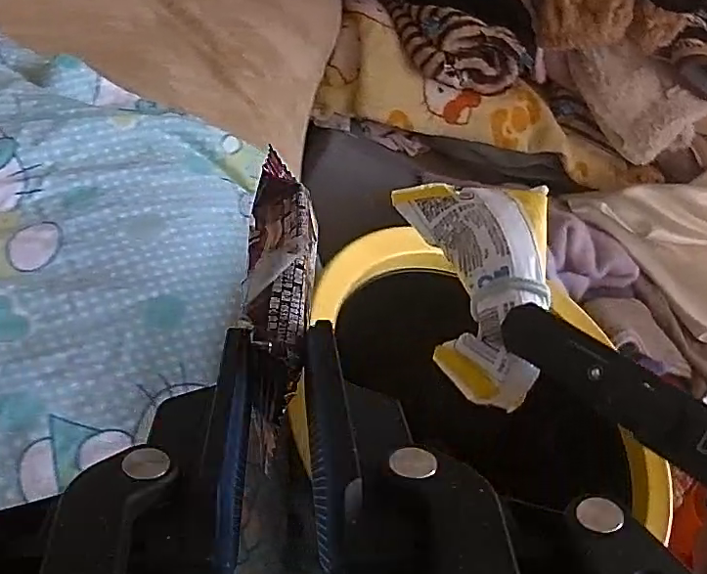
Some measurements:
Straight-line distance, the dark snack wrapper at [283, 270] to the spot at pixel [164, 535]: 3 inches.
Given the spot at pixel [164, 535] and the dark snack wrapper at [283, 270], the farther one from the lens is the dark snack wrapper at [283, 270].
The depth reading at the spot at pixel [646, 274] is 32 inches.
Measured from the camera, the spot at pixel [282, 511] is 11 inches away.
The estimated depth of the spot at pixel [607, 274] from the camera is 30 inches.
